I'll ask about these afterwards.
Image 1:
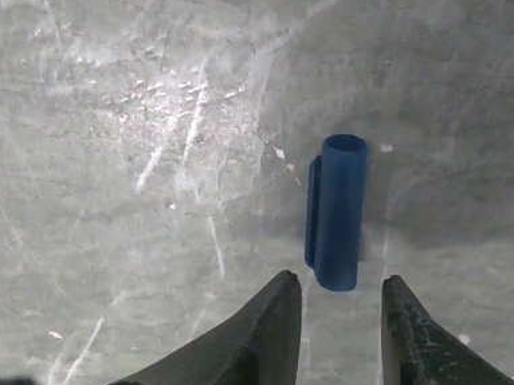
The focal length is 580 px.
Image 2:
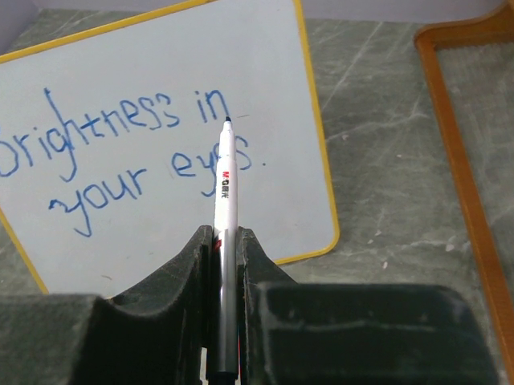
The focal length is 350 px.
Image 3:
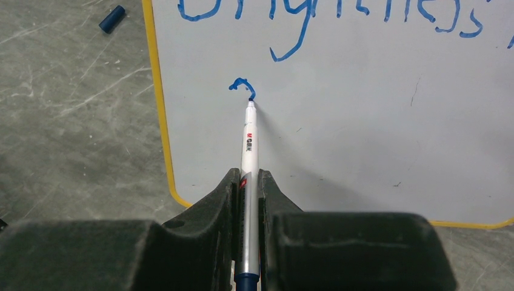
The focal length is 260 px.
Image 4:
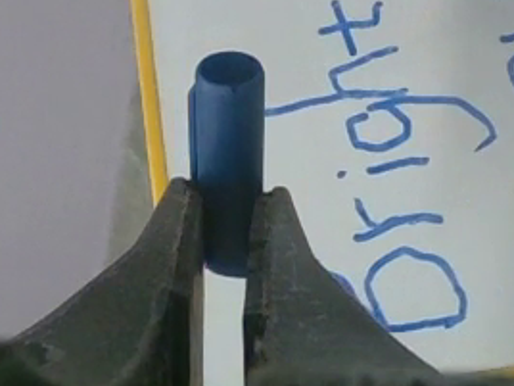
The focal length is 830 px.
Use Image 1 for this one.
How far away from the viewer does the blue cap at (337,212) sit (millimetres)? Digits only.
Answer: 147
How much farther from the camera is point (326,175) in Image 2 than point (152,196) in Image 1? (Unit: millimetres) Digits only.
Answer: 199
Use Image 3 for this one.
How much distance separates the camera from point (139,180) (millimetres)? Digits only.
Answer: 293
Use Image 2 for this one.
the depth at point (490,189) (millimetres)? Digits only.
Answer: 427
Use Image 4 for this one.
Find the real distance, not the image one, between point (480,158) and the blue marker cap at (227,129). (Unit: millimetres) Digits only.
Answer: 196
